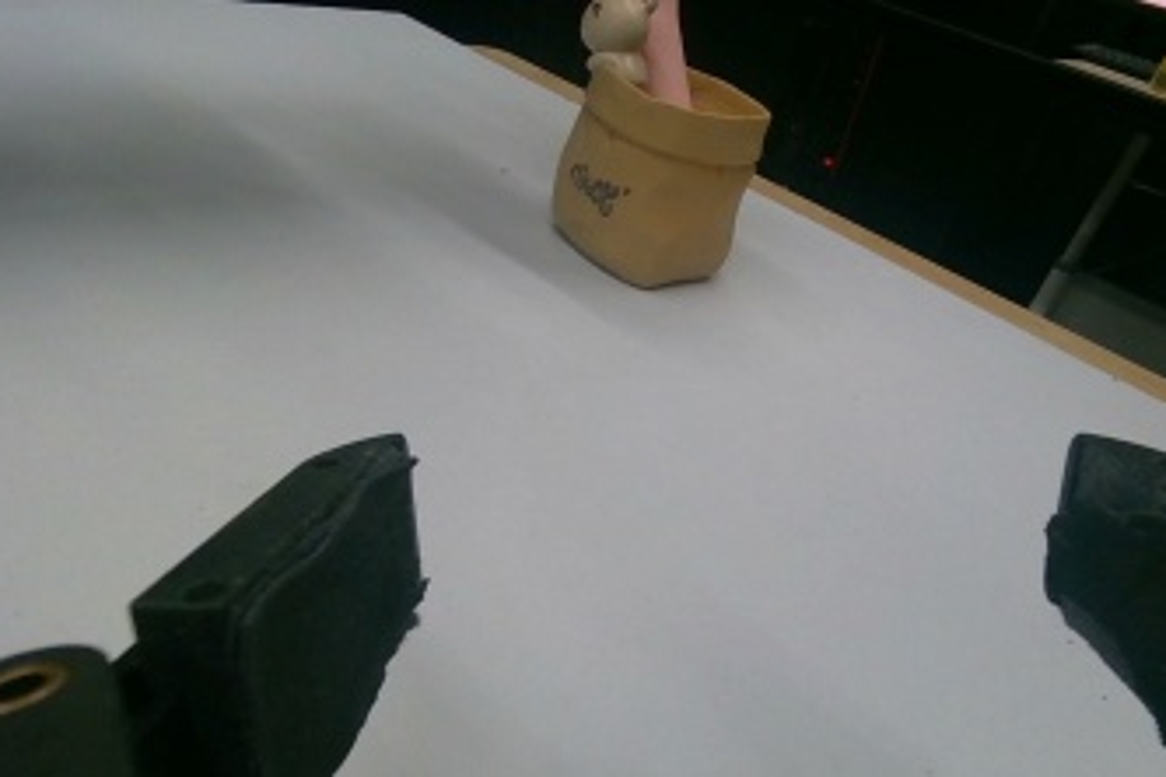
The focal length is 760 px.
the tan cup at <660, 159> depth from viewpoint: 0.295 metres
width of the tan cup at <660, 159> in scene: 0.076 metres
